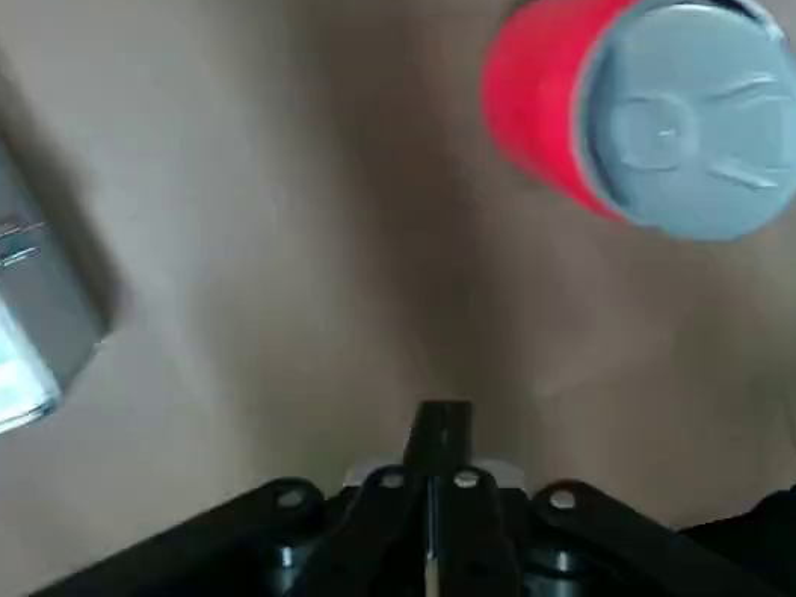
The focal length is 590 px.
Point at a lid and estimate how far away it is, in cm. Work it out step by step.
Position in the image: (698, 124)
Endpoints: (637, 6), (749, 232)
Size in pixels = √((749 - 637)² + (232 - 6)²) = 252 px
True size ≈ 16.9 cm
Depth = focal length × true size / size in pixels = 590 × 16.9 / 252 = 39.6 cm
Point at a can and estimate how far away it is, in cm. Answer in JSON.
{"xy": [654, 97], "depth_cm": 40.1}
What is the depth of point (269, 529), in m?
0.096
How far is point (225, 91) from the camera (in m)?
0.510
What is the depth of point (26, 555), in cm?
59.7
